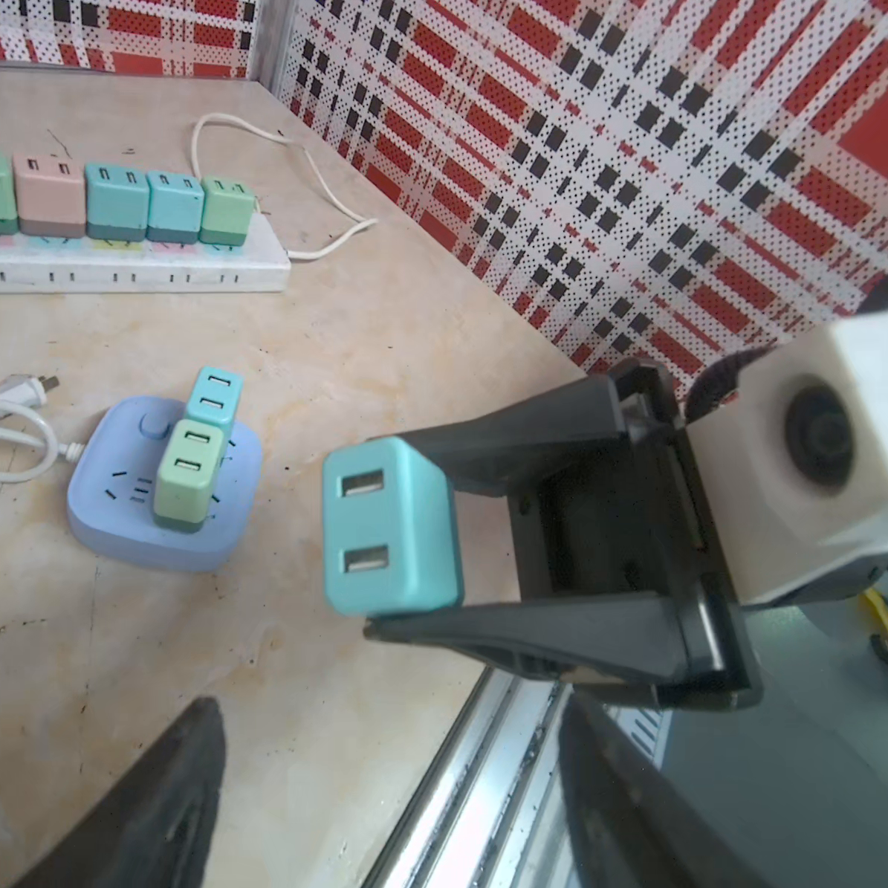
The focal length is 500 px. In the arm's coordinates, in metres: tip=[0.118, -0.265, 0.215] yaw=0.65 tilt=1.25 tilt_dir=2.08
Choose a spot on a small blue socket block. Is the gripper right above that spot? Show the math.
Small blue socket block: at (389, 503)
Going straight down, the gripper lands at: (222, 854)
Error right in the picture ≈ -0.001 m
Error up in the picture ≈ 0.046 m
Picture right, in the arm's axes = (cos(yaw), sin(yaw)) = (cos(0.65), sin(0.65)) = (0.796, 0.605)
Picture up, in the arm's axes = (-sin(yaw), cos(yaw)) = (-0.605, 0.796)
Move = error right × picture right + error up × picture up = -0.001 × (0.796, 0.605) + 0.046 × (-0.605, 0.796) = (-0.029, 0.036) m
Goal = tip + move = (0.118, -0.265) + (-0.029, 0.036) = (0.089, -0.229) m
Length of the move = √((-0.029)² + 0.036²) = 0.046 m
Lined up (within 0.02 m)? 0.046 ≥ 0.02, so no
